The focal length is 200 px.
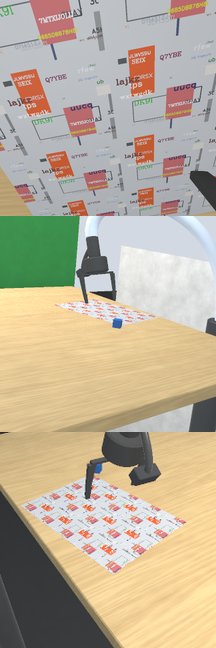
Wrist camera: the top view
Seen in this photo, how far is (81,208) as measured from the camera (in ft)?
0.624

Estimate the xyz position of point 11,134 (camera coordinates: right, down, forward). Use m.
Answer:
(-0.065, 0.018, 0.129)

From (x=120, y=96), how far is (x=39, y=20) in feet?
0.203

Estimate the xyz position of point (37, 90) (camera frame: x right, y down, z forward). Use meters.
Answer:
(-0.041, -0.010, 0.115)

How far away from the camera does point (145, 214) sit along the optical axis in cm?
21.3

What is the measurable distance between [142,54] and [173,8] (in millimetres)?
26

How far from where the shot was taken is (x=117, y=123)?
13.8 cm

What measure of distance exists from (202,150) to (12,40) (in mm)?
155

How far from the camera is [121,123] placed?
13.8 cm

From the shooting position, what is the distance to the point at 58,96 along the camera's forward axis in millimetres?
119

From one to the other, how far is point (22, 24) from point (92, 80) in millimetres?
46

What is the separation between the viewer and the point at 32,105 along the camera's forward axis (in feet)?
0.392

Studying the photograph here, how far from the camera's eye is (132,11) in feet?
0.325

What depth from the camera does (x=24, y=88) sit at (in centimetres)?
11.2

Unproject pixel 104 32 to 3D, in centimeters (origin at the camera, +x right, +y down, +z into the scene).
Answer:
(-0.2, -3.8, 10.2)

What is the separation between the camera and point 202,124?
15.0cm

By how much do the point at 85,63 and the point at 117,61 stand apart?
0.017 metres
